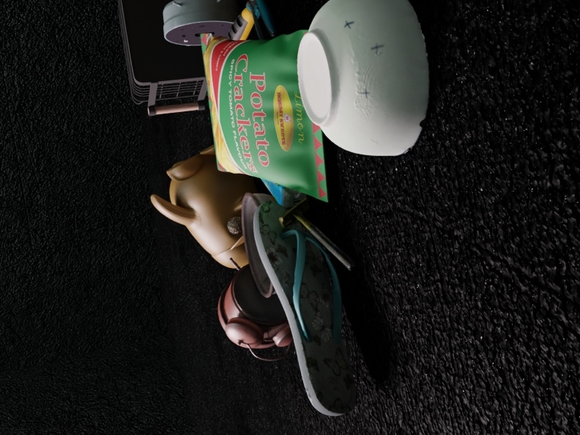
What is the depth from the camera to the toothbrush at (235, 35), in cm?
102.9
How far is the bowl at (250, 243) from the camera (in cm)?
92.6
